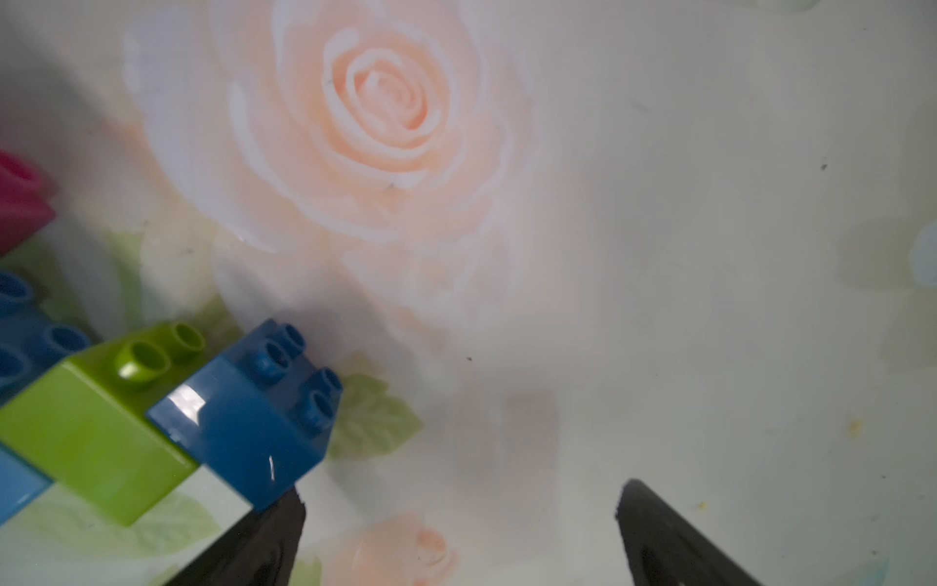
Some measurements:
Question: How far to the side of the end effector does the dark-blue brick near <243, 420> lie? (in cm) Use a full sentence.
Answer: Taken left-right from the claw, the dark-blue brick near <243, 420> is located 5.0 cm to the left.

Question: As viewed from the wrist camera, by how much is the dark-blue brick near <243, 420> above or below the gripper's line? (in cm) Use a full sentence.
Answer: Measured in the wrist cam image, the dark-blue brick near <243, 420>'s vertical distance from the end effector's aim line is 3.3 cm up.

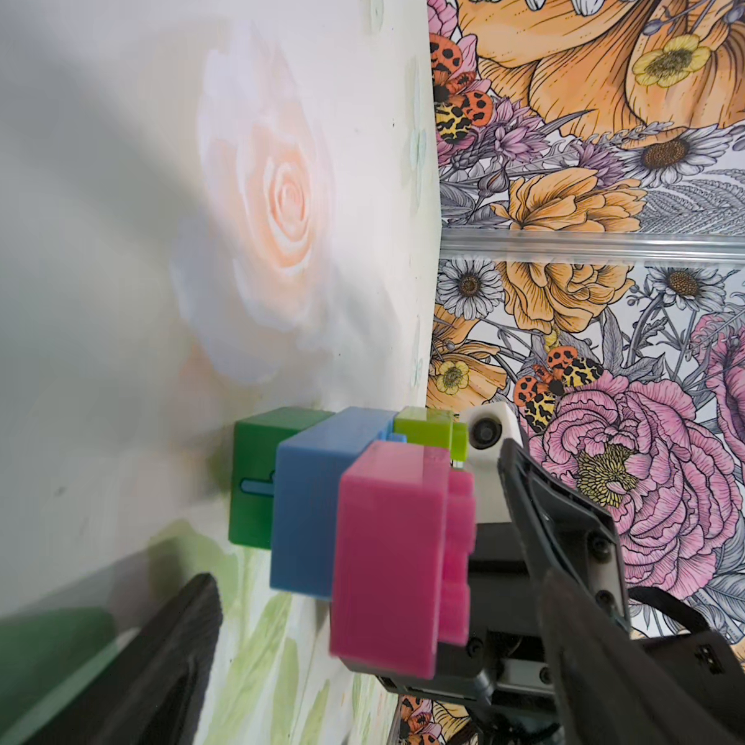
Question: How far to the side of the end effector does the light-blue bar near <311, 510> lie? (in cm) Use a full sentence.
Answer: Taken left-right from the claw, the light-blue bar near <311, 510> is located 1.5 cm to the left.

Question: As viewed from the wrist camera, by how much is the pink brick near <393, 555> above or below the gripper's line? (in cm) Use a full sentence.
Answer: Measured in the wrist cam image, the pink brick near <393, 555>'s vertical distance from the end effector's aim line is 2.6 cm up.

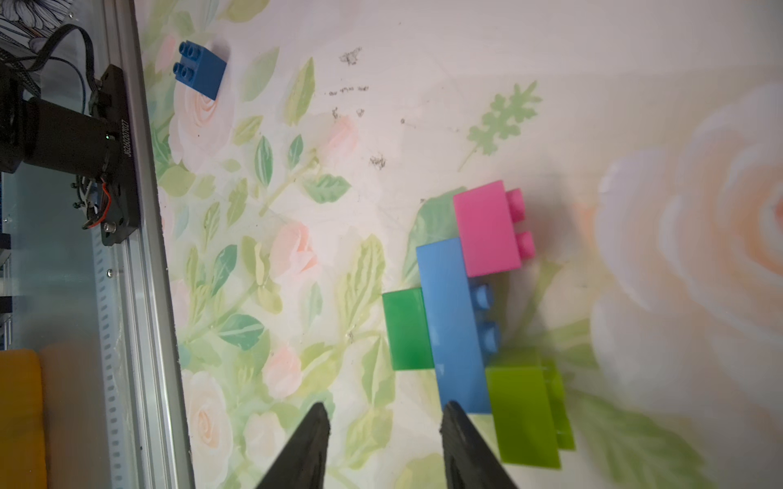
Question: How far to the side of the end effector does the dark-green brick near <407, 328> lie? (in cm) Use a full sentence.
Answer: Taken left-right from the claw, the dark-green brick near <407, 328> is located 1.0 cm to the right.

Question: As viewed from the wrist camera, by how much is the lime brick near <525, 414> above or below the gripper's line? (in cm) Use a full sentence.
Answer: Measured in the wrist cam image, the lime brick near <525, 414>'s vertical distance from the end effector's aim line is 0.9 cm down.

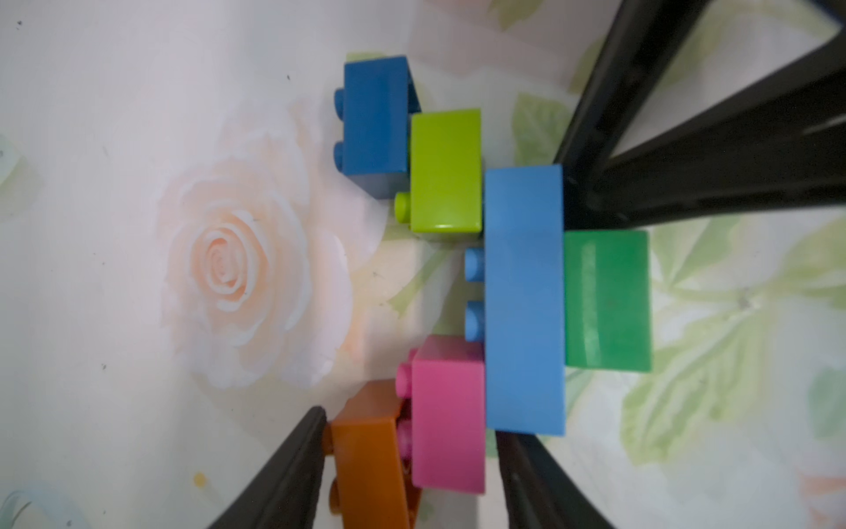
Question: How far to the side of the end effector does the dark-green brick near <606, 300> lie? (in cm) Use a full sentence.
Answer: Taken left-right from the claw, the dark-green brick near <606, 300> is located 4.8 cm to the right.

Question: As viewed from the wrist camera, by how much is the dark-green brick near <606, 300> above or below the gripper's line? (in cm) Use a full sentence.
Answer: Measured in the wrist cam image, the dark-green brick near <606, 300>'s vertical distance from the end effector's aim line is 4.5 cm up.

